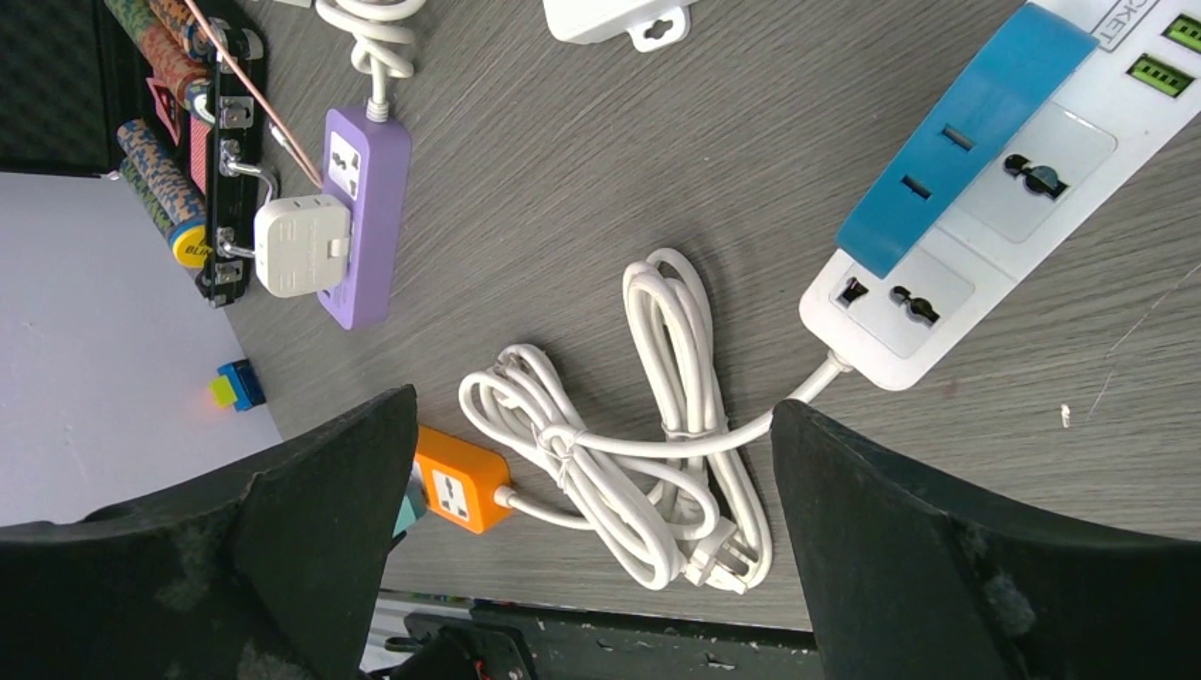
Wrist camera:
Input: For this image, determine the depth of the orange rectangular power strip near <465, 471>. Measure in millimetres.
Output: About 414 millimeters
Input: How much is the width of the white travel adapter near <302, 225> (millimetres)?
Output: About 56 millimeters
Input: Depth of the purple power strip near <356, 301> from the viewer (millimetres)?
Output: About 441 millimeters
